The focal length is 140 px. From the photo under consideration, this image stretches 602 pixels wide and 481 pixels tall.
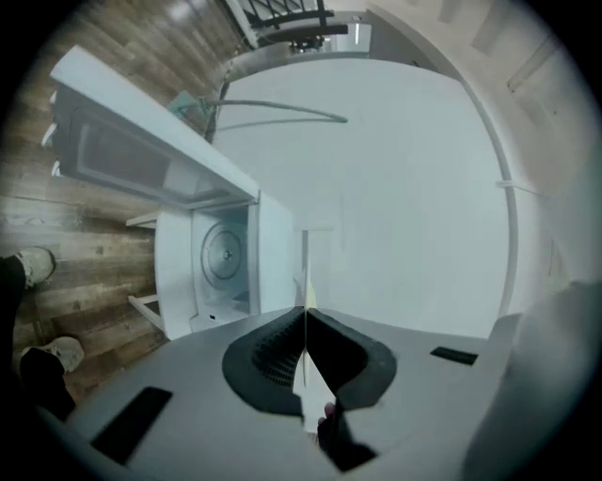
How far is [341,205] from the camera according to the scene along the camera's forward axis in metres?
0.603

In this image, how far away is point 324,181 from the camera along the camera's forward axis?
614 millimetres

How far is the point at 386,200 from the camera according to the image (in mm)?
571

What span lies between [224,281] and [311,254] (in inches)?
14.08

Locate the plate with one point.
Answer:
(305, 272)

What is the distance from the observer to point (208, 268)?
0.386 metres

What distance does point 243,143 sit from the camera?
690mm

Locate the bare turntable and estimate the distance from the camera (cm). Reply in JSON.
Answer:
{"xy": [226, 253], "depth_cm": 46.4}

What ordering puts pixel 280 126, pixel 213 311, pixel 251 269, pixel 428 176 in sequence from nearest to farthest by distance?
pixel 251 269
pixel 213 311
pixel 428 176
pixel 280 126

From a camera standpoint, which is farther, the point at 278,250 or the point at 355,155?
the point at 355,155

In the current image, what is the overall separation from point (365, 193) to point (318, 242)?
0.307 metres

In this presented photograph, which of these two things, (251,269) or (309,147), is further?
(309,147)

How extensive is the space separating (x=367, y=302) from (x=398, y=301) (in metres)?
0.154

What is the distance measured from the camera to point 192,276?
35.7 cm

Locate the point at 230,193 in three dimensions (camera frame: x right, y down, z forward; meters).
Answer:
(-0.142, -0.091, 0.256)

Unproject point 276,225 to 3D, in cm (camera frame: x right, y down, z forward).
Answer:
(-7.6, -3.9, 39.5)

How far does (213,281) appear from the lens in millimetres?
402

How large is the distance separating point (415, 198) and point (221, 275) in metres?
0.867

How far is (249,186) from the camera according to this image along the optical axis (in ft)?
0.847
